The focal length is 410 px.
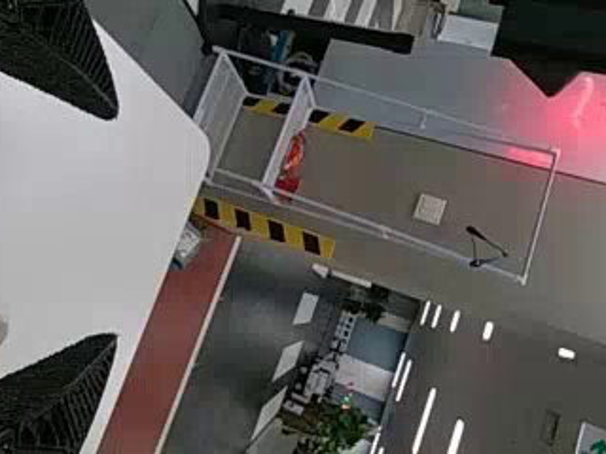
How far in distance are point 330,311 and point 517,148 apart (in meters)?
9.870

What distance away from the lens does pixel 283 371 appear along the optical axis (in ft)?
23.374

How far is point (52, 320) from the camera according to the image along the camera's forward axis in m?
0.347

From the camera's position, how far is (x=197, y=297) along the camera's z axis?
2755mm

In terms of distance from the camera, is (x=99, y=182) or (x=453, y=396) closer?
(x=99, y=182)

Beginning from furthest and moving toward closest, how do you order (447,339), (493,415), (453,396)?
(447,339), (453,396), (493,415)

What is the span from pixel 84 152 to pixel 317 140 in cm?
184.6

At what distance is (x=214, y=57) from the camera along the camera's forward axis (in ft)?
6.332

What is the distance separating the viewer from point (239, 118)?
2.211 m

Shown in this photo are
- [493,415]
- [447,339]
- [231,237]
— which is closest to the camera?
[231,237]

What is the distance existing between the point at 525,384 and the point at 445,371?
368.6 cm

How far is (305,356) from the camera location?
9.573 meters

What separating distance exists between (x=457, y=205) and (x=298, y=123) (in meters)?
0.831

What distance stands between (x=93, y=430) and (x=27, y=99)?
0.374m

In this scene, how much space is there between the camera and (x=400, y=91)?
6.894 ft

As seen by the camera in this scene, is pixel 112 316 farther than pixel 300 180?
No

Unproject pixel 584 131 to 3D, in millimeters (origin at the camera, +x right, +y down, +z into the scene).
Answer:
(1295, -442, 1942)

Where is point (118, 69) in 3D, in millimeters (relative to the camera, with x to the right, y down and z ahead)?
(-151, -129, 326)

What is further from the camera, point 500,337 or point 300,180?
point 500,337

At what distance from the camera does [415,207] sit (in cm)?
197.1

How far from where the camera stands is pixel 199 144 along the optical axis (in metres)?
0.479

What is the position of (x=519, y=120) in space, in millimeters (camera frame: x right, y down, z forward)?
(1030, -511, 1993)

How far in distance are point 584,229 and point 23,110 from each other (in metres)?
2.099
